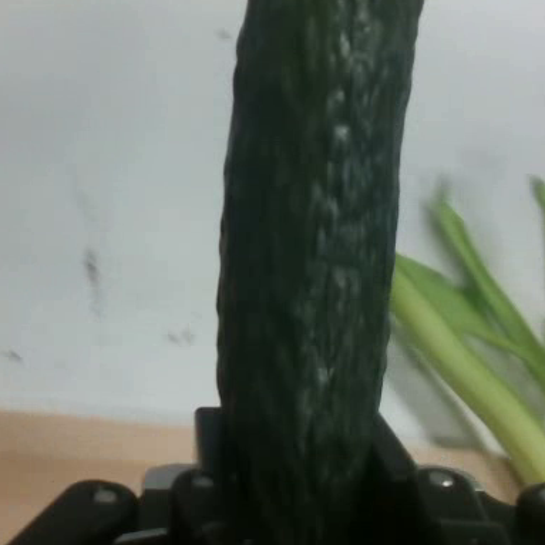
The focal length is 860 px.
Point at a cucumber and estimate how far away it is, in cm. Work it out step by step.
Pixel: (330, 26)
Edge pixels: (220, 257), (390, 273)
Size in pixels = √((390 - 220)² + (273 - 257)²) = 171 px
Real size ≈ 2.9 cm
Distance from the camera = focal length × real size / size in pixels = 860 × 2.9 / 171 = 14.6 cm
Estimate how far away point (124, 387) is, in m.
0.42
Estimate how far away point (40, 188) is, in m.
0.47
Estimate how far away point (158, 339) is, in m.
0.43
